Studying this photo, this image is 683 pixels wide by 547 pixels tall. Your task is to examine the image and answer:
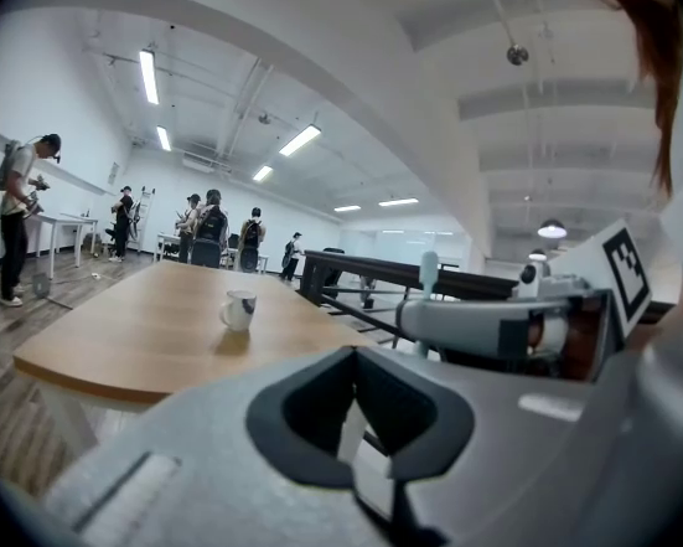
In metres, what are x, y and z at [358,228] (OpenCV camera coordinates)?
(0.509, -1.305, 5.324)

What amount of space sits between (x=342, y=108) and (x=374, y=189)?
177.80 inches

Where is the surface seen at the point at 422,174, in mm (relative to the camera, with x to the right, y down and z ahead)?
(861, -1044, 1723)

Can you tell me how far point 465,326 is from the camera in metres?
0.09

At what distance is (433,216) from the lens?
4.85 metres

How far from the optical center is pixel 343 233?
17.828 feet

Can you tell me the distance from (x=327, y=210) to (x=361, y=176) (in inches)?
57.96

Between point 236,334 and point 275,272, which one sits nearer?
point 236,334

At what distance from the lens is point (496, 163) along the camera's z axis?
2606mm

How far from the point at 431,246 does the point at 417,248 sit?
42.1 centimetres

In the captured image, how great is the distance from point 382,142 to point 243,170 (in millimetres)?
4643

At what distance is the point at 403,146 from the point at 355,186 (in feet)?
13.93

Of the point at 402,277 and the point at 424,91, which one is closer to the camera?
the point at 402,277

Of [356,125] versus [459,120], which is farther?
[356,125]

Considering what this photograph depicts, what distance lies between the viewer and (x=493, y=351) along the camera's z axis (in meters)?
0.08

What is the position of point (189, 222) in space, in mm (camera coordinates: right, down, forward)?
(-2372, -742, 2359)

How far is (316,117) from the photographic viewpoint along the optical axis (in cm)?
258.6

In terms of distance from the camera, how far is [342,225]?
224.85 inches

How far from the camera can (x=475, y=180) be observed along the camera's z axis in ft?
9.07

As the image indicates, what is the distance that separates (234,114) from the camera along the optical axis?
2.45 meters

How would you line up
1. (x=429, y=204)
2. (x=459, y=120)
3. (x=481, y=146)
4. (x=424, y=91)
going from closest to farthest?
1. (x=424, y=91)
2. (x=459, y=120)
3. (x=481, y=146)
4. (x=429, y=204)

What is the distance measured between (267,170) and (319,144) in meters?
1.28

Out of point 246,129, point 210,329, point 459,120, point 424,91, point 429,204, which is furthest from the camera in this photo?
point 429,204
